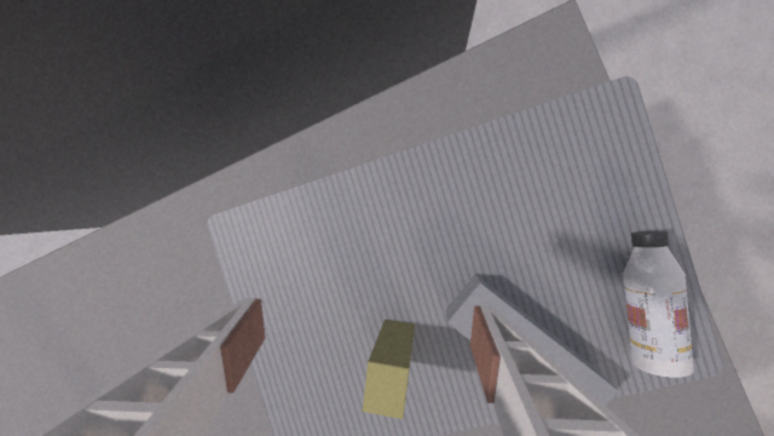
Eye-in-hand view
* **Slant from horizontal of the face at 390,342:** 90 degrees
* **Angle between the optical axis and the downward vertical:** 8 degrees
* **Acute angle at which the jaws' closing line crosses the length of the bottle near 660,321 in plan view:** 82 degrees
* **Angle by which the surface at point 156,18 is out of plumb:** 0 degrees
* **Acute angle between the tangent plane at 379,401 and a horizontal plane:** 0 degrees
